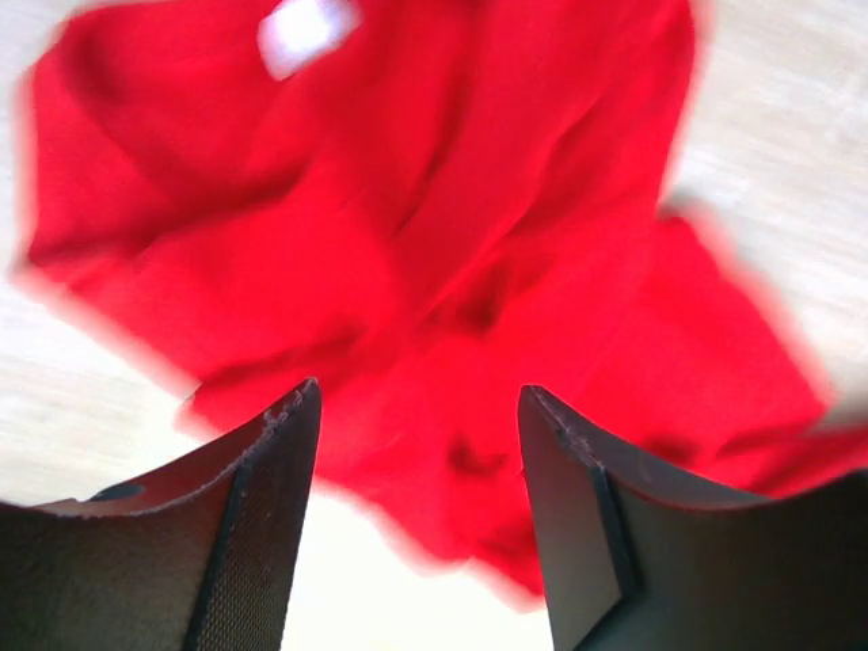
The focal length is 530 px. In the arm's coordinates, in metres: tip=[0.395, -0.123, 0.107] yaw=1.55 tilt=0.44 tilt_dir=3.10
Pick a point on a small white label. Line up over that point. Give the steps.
Small white label: at (303, 30)
Where the gripper would land: (422, 303)
Error right in the image: about -0.040 m
Error up in the image: about 0.095 m
Image right, in the arm's axes = (cos(yaw), sin(yaw)) = (cos(1.55), sin(1.55)) = (0.021, 1.000)
Image up, in the arm's axes = (-sin(yaw), cos(yaw)) = (-1.000, 0.021)
Move = error right * image right + error up * image up = -0.040 * (0.021, 1.000) + 0.095 * (-1.000, 0.021) = (-0.096, -0.038) m
New position = tip + move = (0.395, -0.123) + (-0.096, -0.038) = (0.299, -0.161) m
Length of the move = sqrt((-0.096)^2 + (-0.038)^2) = 0.103 m
Lined up before moving (within 0.02 m)? 0.103 >= 0.02, so no
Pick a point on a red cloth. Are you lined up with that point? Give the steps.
Red cloth: at (417, 223)
Where the gripper would land: (422, 303)
Error right in the image: about -0.002 m
Error up in the image: about 0.033 m
Image right, in the arm's axes = (cos(yaw), sin(yaw)) = (cos(1.55), sin(1.55)) = (0.021, 1.000)
Image up, in the arm's axes = (-sin(yaw), cos(yaw)) = (-1.000, 0.021)
Move = error right * image right + error up * image up = -0.002 * (0.021, 1.000) + 0.033 * (-1.000, 0.021) = (-0.033, -0.001) m
New position = tip + move = (0.395, -0.123) + (-0.033, -0.001) = (0.362, -0.124) m
Length of the move = sqrt((-0.033)^2 + (-0.001)^2) = 0.033 m
Lined up (within 0.02 m)? 0.033 >= 0.02, so no
